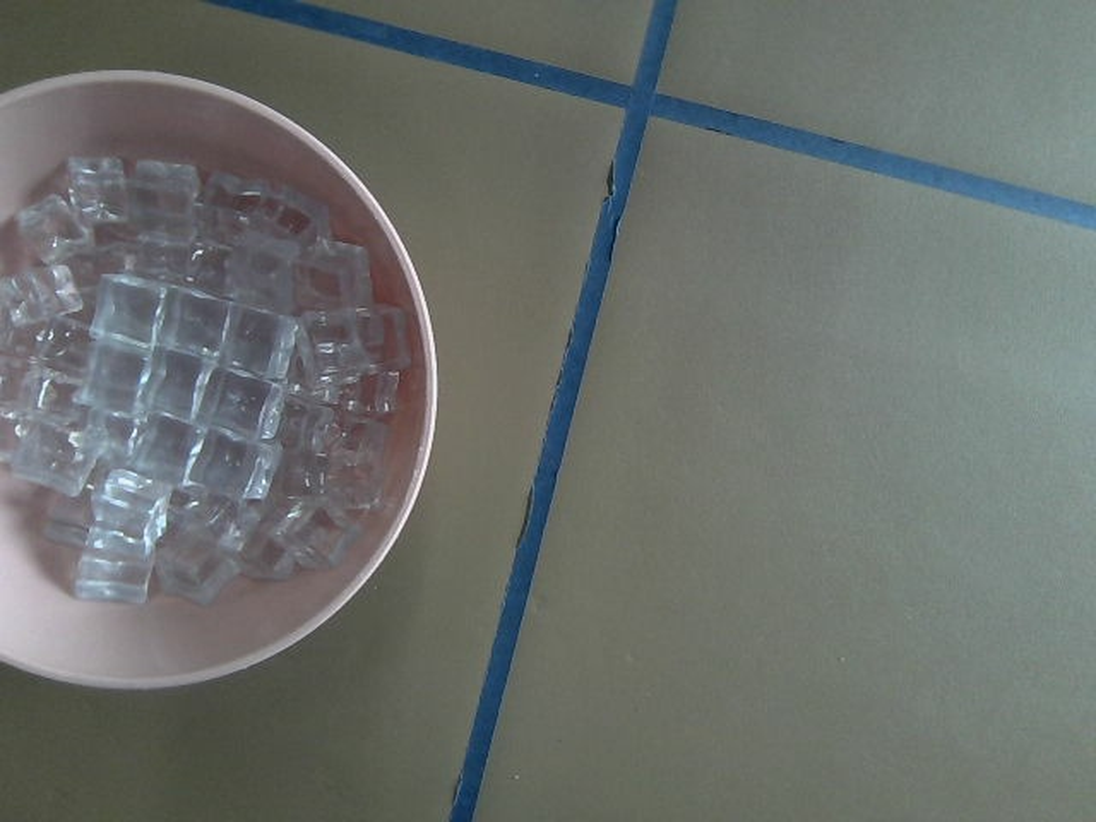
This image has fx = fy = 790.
[request] What's the ice at pixel 52,230's width?
[reply] About 2.2 cm
